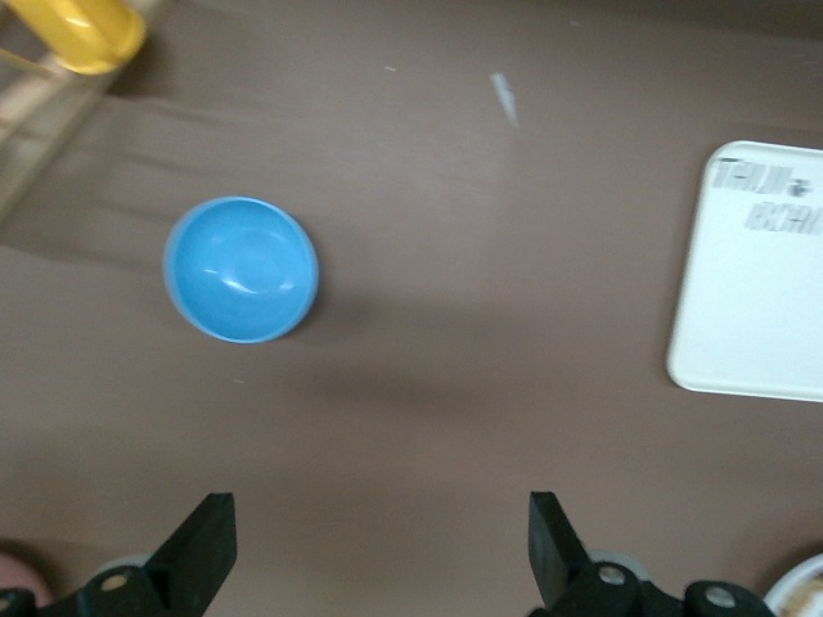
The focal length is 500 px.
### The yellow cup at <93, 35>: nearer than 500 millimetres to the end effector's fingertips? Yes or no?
Yes

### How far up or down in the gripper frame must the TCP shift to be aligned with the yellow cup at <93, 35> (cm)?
25 centimetres up

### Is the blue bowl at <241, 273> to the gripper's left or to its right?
Left

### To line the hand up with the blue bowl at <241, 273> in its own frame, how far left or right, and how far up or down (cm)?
16 centimetres left, 7 centimetres up

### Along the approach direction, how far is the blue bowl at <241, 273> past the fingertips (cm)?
34 centimetres

